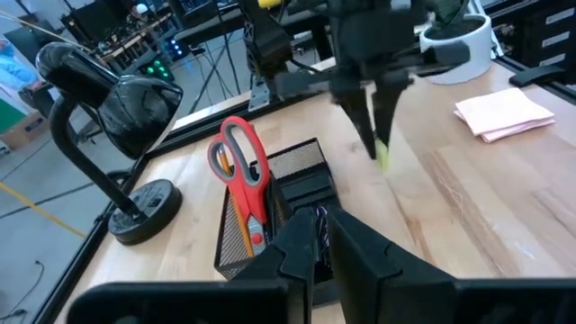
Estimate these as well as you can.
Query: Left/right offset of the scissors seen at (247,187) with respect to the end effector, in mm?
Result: 51 to the left
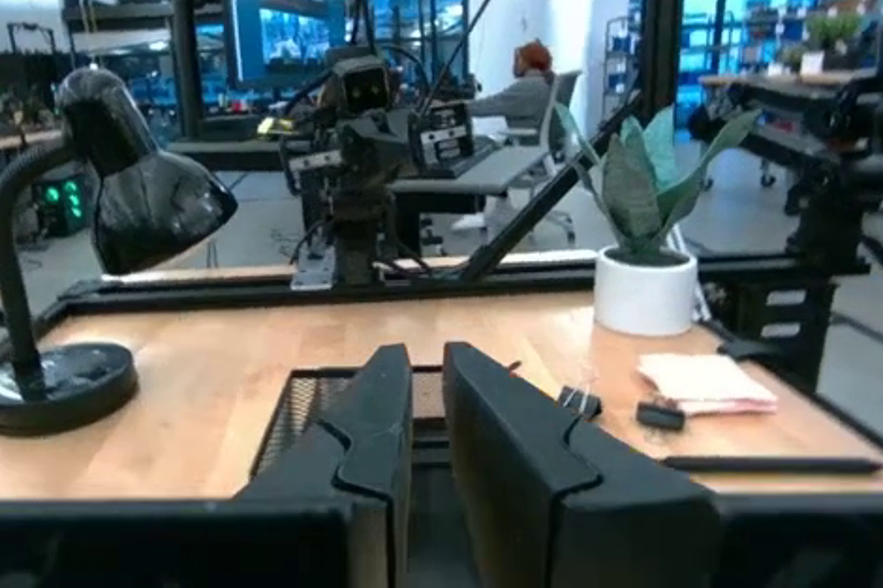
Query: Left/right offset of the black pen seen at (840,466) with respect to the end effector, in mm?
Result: 300 to the right
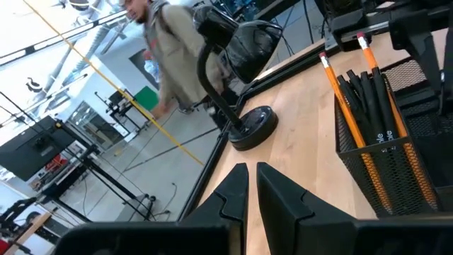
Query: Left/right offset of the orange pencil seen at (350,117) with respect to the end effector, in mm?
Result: 111 to the right
